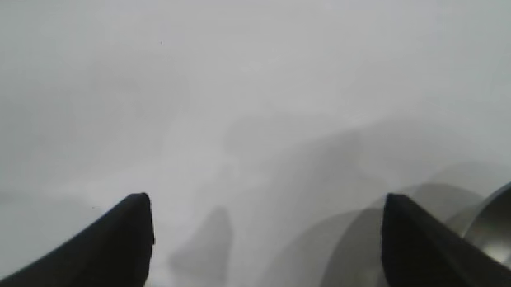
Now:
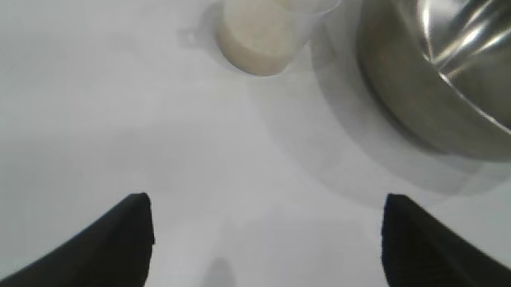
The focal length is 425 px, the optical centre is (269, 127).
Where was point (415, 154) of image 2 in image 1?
out of view
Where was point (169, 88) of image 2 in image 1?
out of view
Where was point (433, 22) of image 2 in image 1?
hidden
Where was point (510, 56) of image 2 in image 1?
out of view
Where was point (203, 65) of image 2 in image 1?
out of view
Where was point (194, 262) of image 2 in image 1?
out of view
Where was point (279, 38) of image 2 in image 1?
out of view
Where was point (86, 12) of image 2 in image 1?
out of view
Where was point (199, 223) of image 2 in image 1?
out of view
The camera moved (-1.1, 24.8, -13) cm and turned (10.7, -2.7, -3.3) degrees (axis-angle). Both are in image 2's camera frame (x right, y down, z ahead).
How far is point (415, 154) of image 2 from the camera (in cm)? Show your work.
Match in image 1: out of view, so can't triangulate
Estimated depth ≈ 32.5 cm
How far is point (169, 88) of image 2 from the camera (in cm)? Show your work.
Match in image 1: out of view, so can't triangulate
Estimated depth ≈ 27.5 cm
